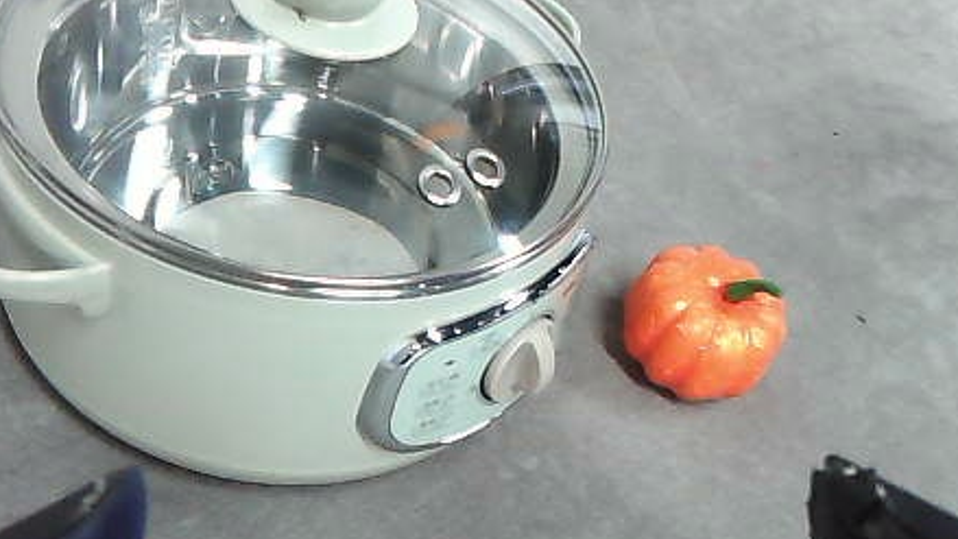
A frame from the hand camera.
Estimate how far the green stem sits to the left or right of the gripper tips. (Unit: meters) Answer in JSON. Positive means right. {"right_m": 0.124}
Gripper needs to go left or right to reach the pot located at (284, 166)? Answer in JSON. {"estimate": "left"}
What side-to-side motion aligns the claw with the orange pumpkin, in meters? Answer in JSON. Positive means right. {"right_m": 0.106}
Exercise: find the lateral displacement from the fingertips to the lid. (Unit: meters) Answer in JSON. Use signs: + is right. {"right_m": -0.097}
how far do I still have to push forward to be even with the orange pumpkin
(Unit: meters) Answer in JSON. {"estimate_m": 0.331}
Estimate how much forward motion is left before the fingertips come level with the green stem. (Unit: meters) Answer in JSON. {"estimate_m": 0.339}
The pot — how far ahead of the fingertips along the approach axis, in meters? Answer in JSON. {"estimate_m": 0.395}
